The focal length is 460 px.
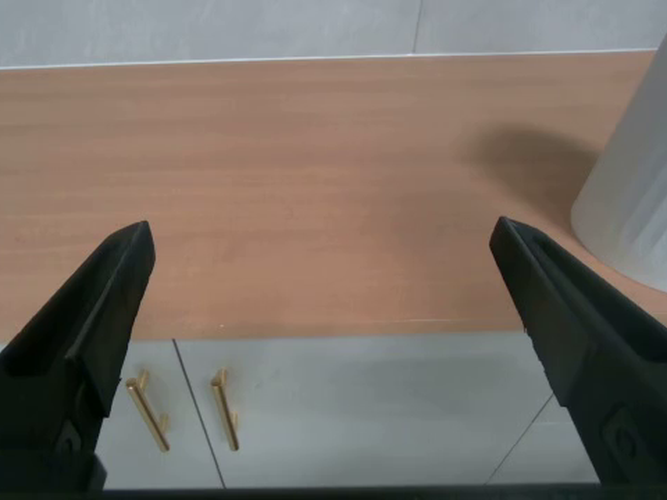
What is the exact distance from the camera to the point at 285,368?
443 mm

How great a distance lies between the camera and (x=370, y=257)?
17.67 inches

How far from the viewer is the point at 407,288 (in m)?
0.421

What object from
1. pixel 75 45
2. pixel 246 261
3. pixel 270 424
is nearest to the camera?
pixel 246 261

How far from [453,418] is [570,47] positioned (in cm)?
72.4

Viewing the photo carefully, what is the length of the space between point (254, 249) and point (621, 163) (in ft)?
1.130

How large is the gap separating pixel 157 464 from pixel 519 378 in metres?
0.486

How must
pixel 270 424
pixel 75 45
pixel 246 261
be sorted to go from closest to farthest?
pixel 246 261, pixel 270 424, pixel 75 45

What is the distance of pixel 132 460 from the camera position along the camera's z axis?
0.590 m

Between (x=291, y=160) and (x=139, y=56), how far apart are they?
44.3 cm

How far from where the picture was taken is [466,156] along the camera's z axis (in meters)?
0.604

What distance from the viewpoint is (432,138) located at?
0.639 metres

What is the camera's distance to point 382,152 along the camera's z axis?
60.3 centimetres

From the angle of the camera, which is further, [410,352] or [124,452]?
[124,452]

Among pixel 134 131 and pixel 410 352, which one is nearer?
pixel 410 352

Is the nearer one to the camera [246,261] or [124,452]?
[246,261]

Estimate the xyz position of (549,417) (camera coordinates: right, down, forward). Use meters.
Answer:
(0.272, 0.212, 0.593)

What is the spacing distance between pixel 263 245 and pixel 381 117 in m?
0.329

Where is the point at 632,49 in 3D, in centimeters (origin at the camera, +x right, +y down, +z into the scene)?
(56.1, -37.8, 90.0)

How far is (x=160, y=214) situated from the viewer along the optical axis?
48.1cm

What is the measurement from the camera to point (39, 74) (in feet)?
2.506

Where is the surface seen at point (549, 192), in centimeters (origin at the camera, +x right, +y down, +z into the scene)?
(25.1, -6.7, 55.2)

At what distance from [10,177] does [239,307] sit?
0.372 m
